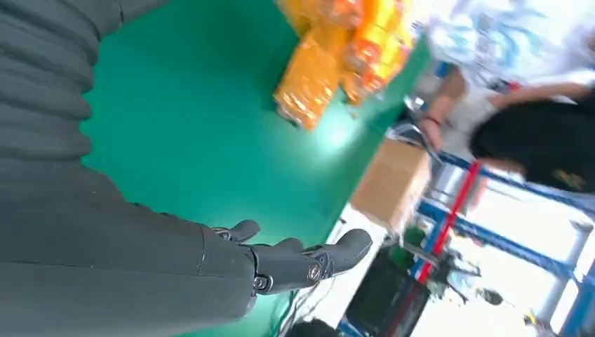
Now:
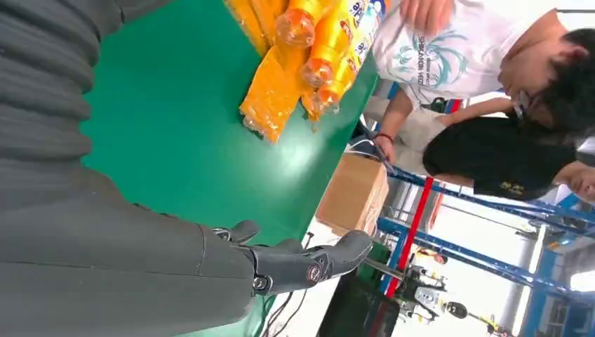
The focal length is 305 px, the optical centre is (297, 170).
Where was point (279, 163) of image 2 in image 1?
[314, 151]
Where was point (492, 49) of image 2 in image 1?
[576, 28]
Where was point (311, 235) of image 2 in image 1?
[343, 222]
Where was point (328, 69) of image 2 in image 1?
[374, 52]
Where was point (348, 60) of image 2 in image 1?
[398, 40]
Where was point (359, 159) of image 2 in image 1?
[401, 145]
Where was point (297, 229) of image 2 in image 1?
[328, 217]
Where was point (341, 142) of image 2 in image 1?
[382, 126]
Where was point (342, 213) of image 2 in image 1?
[379, 200]
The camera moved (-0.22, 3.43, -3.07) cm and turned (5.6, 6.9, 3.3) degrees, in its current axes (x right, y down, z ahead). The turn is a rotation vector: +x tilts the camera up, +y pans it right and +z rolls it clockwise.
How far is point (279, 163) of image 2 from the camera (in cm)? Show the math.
In image 1: (314, 151)
Lens distortion: small
Without the rotation = (314, 151) rotated by (-5.6, -6.9, -3.3) degrees = (277, 181)
Parallax in y = 181 - 163 = 18 px
Pixels from centre = 181 - 170 = 11 px
Depth = (focal length * move down - pixels from centre * move ahead) / parallax = (305 * 3.43 - 11 * (-3.07)) / 18 = (1046.15 - (-33.77)) / 18 = 1079.92 / 18 = 60.0 cm
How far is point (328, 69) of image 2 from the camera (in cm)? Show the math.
In image 1: (374, 52)
Lens distortion: small
Without the rotation = (374, 52) rotated by (-5.6, -6.9, -3.3) degrees = (328, 84)
Parallax in y = 84 - 69 = 15 px
Pixels from centre = 84 - 170 = -86 px
Depth = (focal length * move down - pixels from centre * move ahead) / parallax = (305 * 3.43 - (-86) * (-3.07)) / 15 = (1046.15 - 264.02) / 15 = 782.13 / 15 = 52.1 cm
